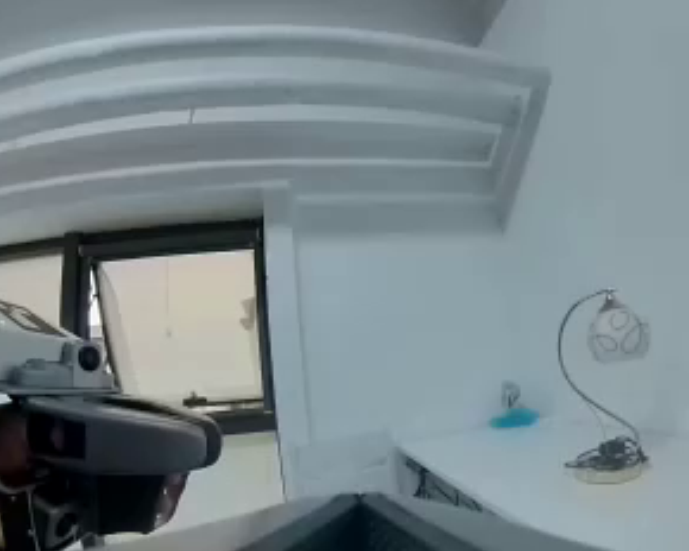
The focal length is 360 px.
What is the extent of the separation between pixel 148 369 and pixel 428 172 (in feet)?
4.903

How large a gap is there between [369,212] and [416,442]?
2.972 feet

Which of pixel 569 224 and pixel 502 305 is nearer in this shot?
pixel 569 224

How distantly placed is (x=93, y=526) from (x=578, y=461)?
0.889m

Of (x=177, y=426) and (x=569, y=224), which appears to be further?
(x=569, y=224)

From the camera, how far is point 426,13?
1.561 meters

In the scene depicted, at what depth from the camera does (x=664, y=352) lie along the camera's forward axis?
770mm

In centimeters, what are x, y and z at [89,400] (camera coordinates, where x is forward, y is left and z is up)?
(17.7, 15.1, -6.9)

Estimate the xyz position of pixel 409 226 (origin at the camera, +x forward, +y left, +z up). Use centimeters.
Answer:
(145.1, -26.4, 20.1)

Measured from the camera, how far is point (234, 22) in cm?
136.3

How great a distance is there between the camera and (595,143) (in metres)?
0.996

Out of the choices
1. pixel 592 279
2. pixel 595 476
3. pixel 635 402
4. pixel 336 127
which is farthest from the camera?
pixel 336 127

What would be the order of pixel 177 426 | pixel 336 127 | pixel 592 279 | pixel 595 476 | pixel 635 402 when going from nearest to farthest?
pixel 177 426, pixel 595 476, pixel 635 402, pixel 592 279, pixel 336 127

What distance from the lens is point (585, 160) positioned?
1045mm

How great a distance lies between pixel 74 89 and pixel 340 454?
1555mm

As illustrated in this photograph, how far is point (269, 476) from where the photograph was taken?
129.8 cm

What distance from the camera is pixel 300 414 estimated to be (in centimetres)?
118.1

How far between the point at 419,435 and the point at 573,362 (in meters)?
0.633

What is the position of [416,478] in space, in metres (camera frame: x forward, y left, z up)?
(1.100, -0.251, -0.697)

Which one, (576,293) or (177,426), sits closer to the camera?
(177,426)

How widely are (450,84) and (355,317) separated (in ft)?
3.130

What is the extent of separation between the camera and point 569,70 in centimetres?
105.7

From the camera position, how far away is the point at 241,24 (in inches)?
53.74
